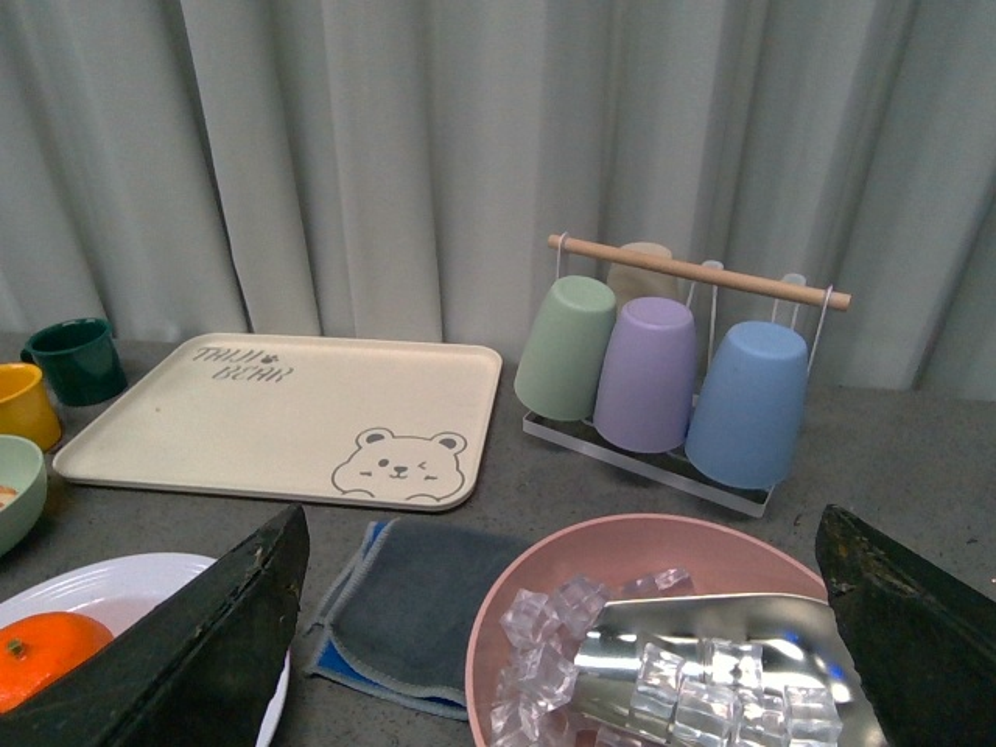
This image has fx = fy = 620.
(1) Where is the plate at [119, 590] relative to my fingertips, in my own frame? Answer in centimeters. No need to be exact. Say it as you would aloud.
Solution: Left: twenty-six centimetres, down: twenty-six centimetres and forward: twenty-one centimetres.
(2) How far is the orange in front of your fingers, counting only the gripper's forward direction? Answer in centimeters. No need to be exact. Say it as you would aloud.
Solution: Fourteen centimetres.
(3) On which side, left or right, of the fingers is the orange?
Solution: Left.
